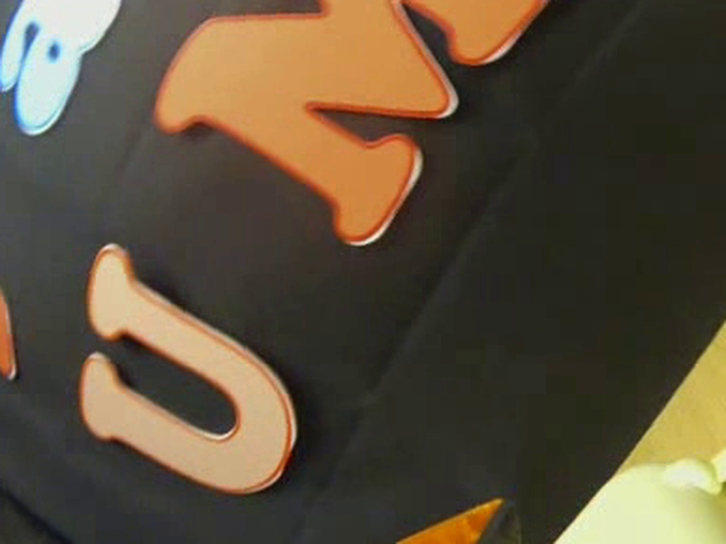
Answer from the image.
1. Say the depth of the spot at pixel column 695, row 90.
52.9 centimetres
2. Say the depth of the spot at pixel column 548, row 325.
65.7 centimetres
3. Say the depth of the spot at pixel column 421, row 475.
75.5 centimetres
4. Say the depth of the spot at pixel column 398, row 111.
58.0 centimetres
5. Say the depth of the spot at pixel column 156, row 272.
70.9 centimetres
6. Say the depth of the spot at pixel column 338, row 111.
59.2 centimetres
